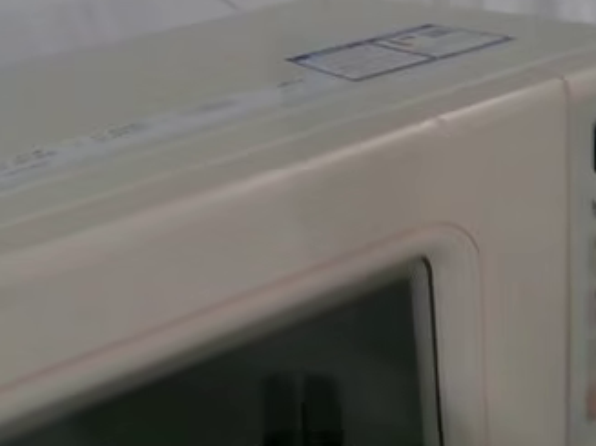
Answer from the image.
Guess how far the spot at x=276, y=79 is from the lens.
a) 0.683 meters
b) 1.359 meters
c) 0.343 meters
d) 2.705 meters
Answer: c
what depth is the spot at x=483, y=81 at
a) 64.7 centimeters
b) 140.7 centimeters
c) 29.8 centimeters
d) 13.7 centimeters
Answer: c
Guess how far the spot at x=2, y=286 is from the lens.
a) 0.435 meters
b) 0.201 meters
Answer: b
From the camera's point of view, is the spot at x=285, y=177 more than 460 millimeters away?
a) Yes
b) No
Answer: b
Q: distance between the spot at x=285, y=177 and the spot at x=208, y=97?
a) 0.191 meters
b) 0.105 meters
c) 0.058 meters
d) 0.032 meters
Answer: b
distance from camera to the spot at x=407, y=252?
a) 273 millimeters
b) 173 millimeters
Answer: a
